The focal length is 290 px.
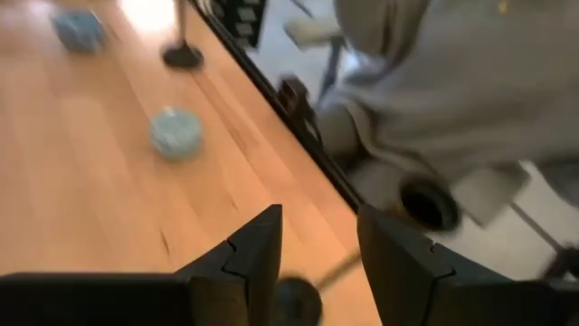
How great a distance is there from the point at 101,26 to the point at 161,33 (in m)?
0.106

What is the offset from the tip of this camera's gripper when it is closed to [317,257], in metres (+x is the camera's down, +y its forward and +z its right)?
(0.092, 0.246, 0.021)

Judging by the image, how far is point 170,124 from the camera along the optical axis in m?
0.366

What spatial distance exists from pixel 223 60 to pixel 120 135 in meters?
0.244

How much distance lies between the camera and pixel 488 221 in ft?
1.932

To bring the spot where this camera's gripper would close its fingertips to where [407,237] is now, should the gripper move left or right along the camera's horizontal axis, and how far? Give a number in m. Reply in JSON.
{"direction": "right", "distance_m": 0.020}

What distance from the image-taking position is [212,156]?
0.403 metres

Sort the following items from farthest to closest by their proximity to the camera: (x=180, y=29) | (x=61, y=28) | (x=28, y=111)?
(x=180, y=29) > (x=61, y=28) > (x=28, y=111)

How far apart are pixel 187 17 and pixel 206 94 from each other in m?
0.239

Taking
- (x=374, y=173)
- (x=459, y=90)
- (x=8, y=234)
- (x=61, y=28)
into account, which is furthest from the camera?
(x=374, y=173)

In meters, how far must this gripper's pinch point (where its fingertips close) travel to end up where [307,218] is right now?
0.281

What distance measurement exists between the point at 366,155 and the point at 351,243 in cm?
51.7

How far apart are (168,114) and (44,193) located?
0.157m

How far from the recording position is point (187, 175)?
0.374 m

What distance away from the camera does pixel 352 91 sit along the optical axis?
2.905 ft

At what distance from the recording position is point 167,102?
0.439 metres

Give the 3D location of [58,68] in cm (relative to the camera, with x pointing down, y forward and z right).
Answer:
(-14.1, 41.9, -33.8)

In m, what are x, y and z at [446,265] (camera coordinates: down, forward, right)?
(0.021, 0.062, 0.033)

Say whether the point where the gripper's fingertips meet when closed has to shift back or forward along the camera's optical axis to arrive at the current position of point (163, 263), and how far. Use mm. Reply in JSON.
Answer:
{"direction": "forward", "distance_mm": 193}

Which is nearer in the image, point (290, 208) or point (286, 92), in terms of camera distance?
point (290, 208)

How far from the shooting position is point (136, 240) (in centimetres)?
30.9

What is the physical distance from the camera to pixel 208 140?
41.8 cm

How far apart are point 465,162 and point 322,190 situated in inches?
18.01

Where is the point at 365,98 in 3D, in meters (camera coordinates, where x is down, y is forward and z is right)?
(-0.194, 0.839, 0.209)

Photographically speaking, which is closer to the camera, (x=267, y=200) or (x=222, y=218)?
(x=222, y=218)

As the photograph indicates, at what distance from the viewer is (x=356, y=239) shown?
15.26 inches

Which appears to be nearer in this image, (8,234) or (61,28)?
(8,234)
